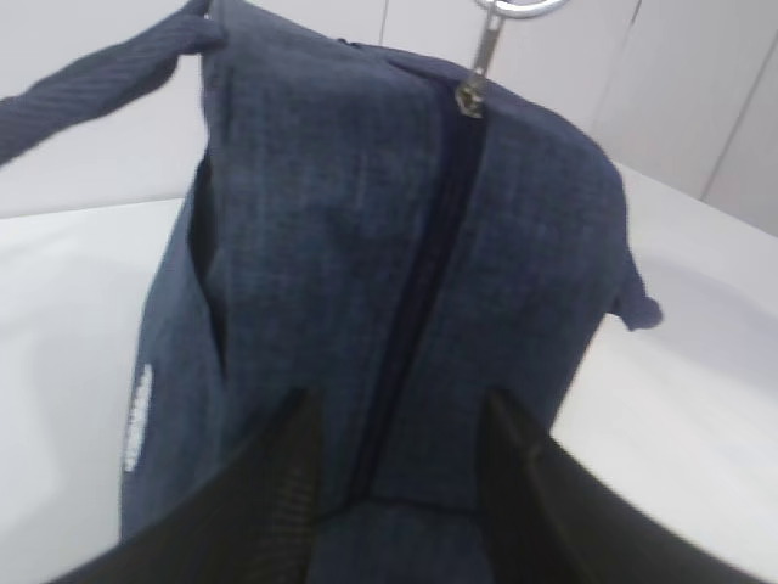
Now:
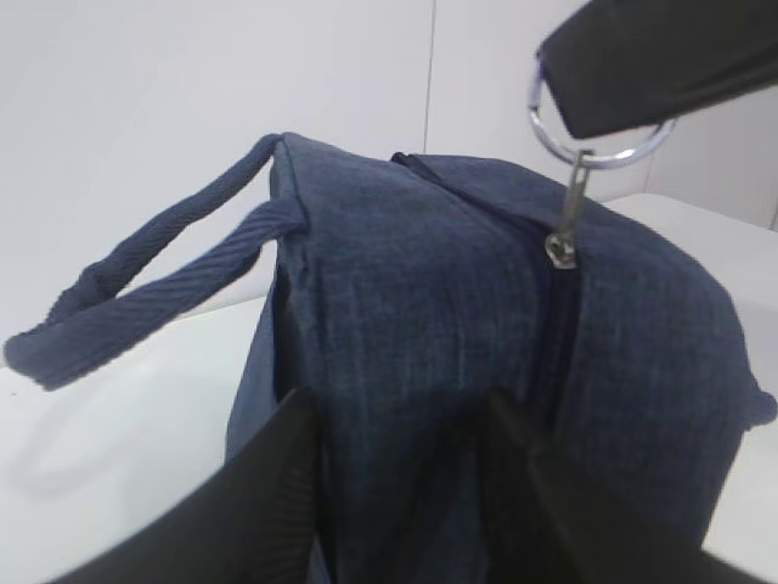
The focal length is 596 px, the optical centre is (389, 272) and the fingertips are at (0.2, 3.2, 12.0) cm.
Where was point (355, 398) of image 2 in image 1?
[253, 194]
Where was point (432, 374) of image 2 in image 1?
[331, 187]
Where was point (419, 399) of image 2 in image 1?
[317, 209]
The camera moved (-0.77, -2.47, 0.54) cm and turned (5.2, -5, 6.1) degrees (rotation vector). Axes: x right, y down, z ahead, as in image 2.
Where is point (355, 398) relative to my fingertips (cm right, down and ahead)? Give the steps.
Match in image 1: (253, 194)
Lens distortion: small
Corrected for the turn = (253, 194) rotated by (-5.2, 5, -6.1) degrees = (303, 261)
Shift in y = 261 - 398 = -137 px
Pixels from centre = 261 - 272 = -11 px
Depth = (focal length * move down - pixels from centre * move ahead) / shift = (596 * (-2.47) - (-11) * 0.54) / (-137) = (-1472.12 - (-5.94)) / (-137) = -1466.18 / (-137) = 10.7 cm
Right of the camera = (x - centre x) * depth / focal length = (355 - 389) * 10.7 / 596 = -0.6 cm
Down from the camera = (y - centre y) * depth / focal length = (398 - 272) * 10.7 / 596 = 2.3 cm
From the fingertips = (right, down, depth) - fingertips = (-0.6, 2.3, 10.7) - (0.2, 3.2, 12.0) = (-0.8, -0.9, -1.3) cm
Would closing now pinch that exact spot? maybe
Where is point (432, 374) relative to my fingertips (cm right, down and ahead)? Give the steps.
Match in image 1: (331, 187)
Lens distortion: small
Corrected for the turn = (331, 187) rotated by (-5.2, 5, -6.1) degrees = (378, 246)
Shift in y = 246 - 374 = -128 px
Pixels from centre = 246 - 272 = -26 px
Depth = (focal length * move down - pixels from centre * move ahead) / shift = (596 * (-2.47) - (-26) * 0.54) / (-128) = (-1472.12 - (-14.04)) / (-128) = -1458.08 / (-128) = 11.4 cm
Right of the camera = (x - centre x) * depth / focal length = (432 - 389) * 11.4 / 596 = 0.8 cm
Down from the camera = (y - centre y) * depth / focal length = (374 - 272) * 11.4 / 596 = 2.0 cm
From the fingertips = (right, down, depth) - fingertips = (0.8, 2.0, 11.4) - (0.2, 3.2, 12.0) = (0.6, -1.2, -0.6) cm
Would closing now pinch that exact spot? maybe
